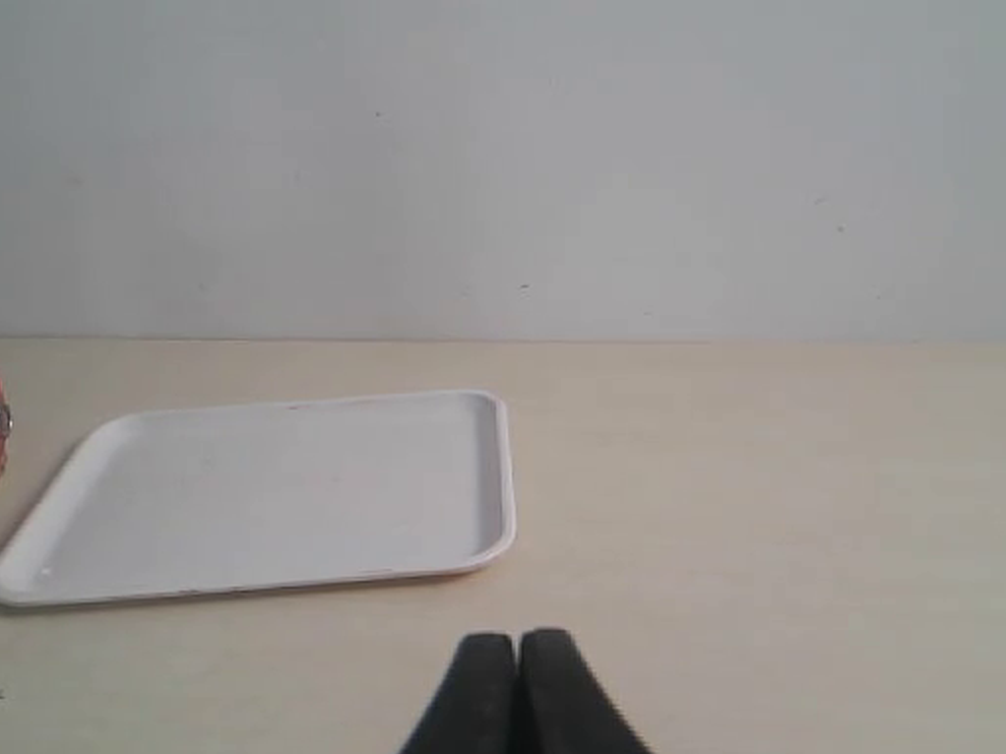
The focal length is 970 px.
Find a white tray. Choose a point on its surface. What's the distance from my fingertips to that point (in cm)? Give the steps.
Where the fingertips would meet: pixel (510, 706), depth ≈ 12.0 cm
White tray: pixel (211, 501), depth ≈ 54.9 cm
Forward = object depth - fingertip depth = 54.9 - 12.0 = 42.9 cm
Right of the fingertips ≈ -16.3 cm
Down from the fingertips ≈ 0.4 cm
Straight-line distance = √(forward² + right² + down²) = √(42.9² + (-16.3)² + 0.4²) = 45.9 cm
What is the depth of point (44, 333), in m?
0.802
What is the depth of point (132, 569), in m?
0.495
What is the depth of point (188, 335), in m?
0.780
